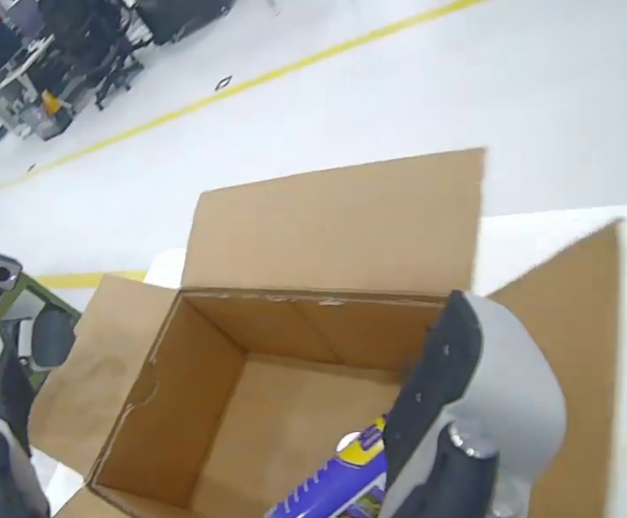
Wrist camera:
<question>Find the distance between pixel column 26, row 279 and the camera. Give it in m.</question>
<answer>1.487 meters.</answer>
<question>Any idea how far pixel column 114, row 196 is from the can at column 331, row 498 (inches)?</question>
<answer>114.5 inches.</answer>
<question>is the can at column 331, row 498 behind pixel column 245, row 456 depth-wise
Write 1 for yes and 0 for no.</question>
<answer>0</answer>
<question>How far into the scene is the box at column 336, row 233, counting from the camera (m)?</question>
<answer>0.393 meters.</answer>
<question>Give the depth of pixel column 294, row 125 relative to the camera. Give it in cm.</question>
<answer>229.5 centimeters.</answer>
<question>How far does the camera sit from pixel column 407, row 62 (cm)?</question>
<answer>216.3 centimeters.</answer>
